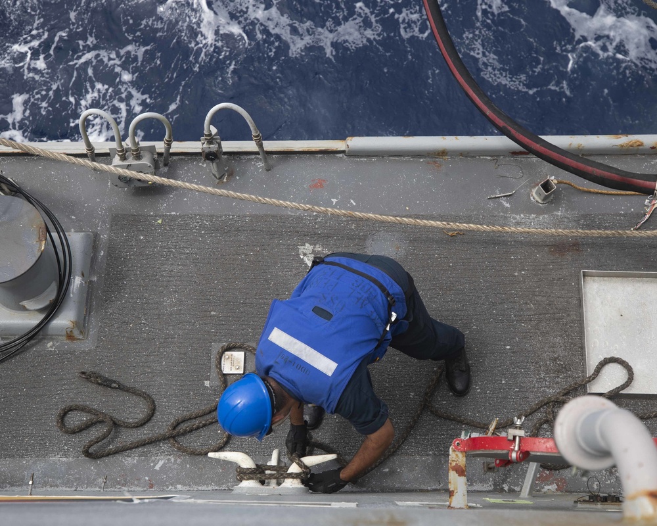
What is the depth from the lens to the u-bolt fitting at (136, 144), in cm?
323.1
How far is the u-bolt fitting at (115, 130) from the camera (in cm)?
316.2
